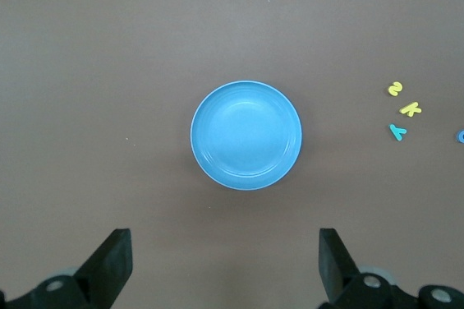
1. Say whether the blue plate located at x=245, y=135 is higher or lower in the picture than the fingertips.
higher
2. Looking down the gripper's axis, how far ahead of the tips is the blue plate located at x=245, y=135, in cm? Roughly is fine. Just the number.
42
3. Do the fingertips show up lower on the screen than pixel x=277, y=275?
no
